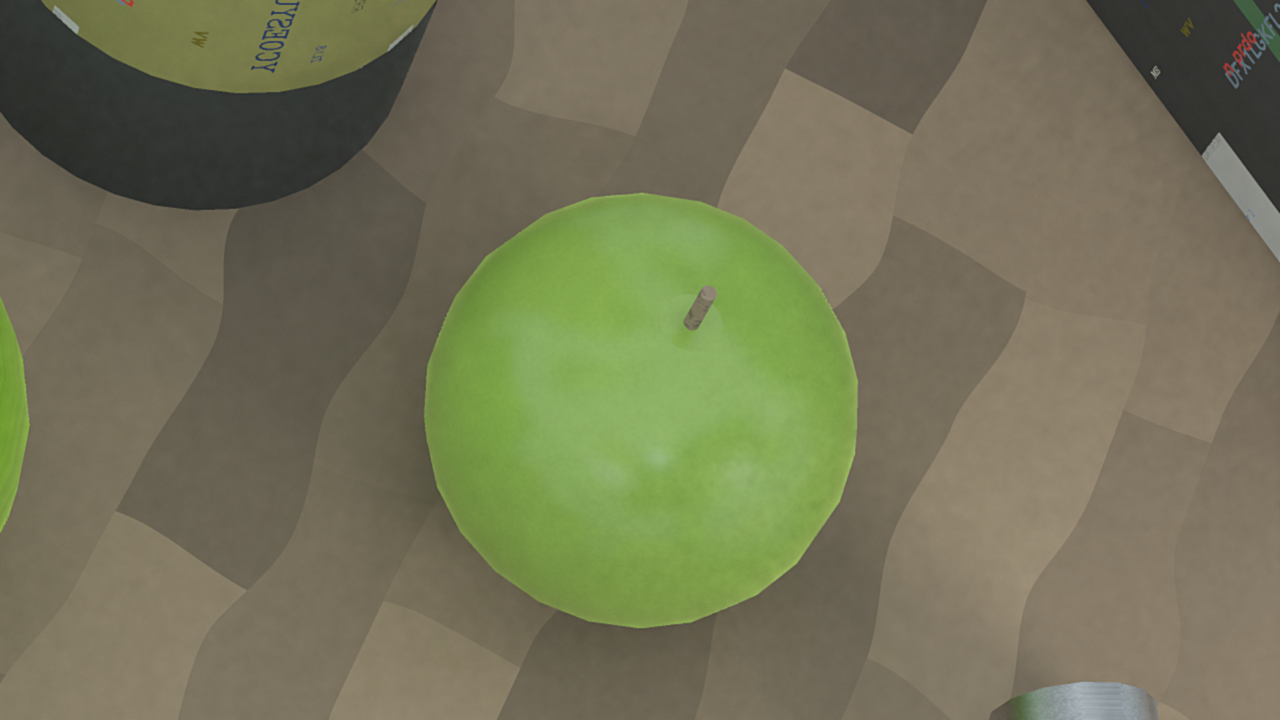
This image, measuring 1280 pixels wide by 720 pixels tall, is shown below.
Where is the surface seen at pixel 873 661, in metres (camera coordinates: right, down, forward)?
(0.037, 0.048, 0.783)

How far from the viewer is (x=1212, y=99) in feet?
2.719

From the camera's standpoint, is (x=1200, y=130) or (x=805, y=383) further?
(x=1200, y=130)

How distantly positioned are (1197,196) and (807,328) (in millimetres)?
121

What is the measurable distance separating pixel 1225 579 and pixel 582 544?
12.9cm

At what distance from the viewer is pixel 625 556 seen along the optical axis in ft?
2.398

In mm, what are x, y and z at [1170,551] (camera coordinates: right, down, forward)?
(87, 32, 805)

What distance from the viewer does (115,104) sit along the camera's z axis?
0.762 metres

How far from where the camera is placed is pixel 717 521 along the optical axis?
2.395 ft

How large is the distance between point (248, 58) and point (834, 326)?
98 mm

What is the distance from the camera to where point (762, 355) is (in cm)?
73.2

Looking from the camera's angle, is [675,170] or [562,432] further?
[675,170]

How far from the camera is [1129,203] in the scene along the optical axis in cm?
83.2

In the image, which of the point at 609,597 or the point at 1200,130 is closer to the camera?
the point at 609,597

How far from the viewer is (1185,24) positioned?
0.826 m

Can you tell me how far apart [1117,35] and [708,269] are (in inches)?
5.39

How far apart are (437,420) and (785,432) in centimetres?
5.4

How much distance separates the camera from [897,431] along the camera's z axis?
2.632 ft

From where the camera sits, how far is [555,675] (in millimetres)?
768

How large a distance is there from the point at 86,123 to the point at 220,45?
0.040 m

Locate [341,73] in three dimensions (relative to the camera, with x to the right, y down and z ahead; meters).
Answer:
(-0.046, -0.044, 0.758)
